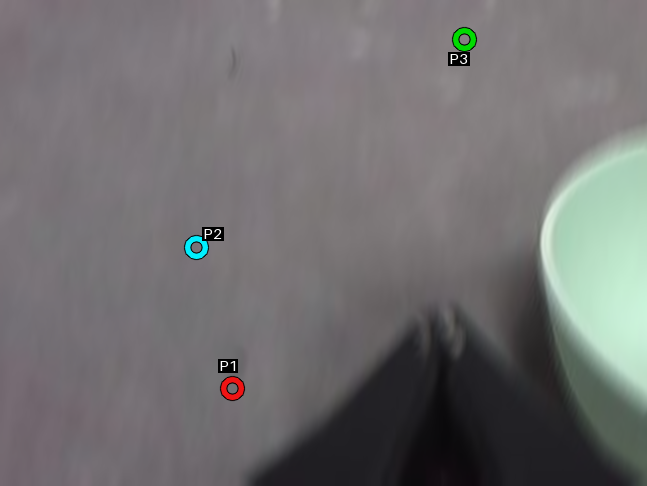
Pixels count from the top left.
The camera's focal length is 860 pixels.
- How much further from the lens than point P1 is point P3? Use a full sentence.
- Point P3 is more remote from the camera than point P1 by 21.9 centimetres.
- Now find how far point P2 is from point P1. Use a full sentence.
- The distance of point P1 from point P2 is about 8.3 centimetres.
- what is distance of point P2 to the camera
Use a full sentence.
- The estimated depth of point P2 from the camera is 36.7 centimetres.
